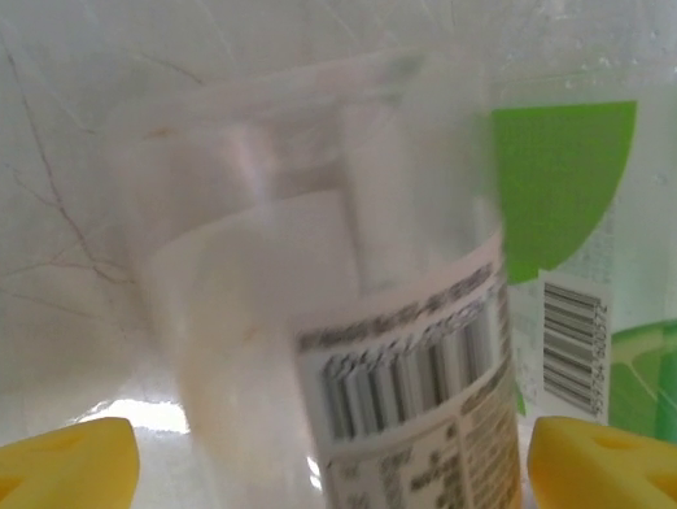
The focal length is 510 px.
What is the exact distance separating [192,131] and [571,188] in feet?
0.24

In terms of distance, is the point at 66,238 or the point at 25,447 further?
the point at 66,238

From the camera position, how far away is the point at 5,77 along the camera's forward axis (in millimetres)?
87

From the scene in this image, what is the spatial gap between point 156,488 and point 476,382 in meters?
0.09

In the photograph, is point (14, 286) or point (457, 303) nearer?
point (457, 303)

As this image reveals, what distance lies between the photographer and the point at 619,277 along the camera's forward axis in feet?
0.30

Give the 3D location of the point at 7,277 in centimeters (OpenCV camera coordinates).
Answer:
(-6.3, 0.4, 9.5)

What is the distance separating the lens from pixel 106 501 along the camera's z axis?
0.08 m

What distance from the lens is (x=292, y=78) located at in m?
0.10

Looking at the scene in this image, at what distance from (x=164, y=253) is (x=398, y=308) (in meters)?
0.06

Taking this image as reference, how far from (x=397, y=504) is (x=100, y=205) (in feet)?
0.25

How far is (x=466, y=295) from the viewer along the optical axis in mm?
62

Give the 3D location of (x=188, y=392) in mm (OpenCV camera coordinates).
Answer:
(-33, 31, 113)

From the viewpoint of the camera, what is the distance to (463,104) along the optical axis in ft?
0.40

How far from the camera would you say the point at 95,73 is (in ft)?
0.30

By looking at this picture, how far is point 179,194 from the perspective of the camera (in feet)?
0.34

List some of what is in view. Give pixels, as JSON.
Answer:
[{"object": "clear barcode-labelled bottle", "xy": [375, 368]}]
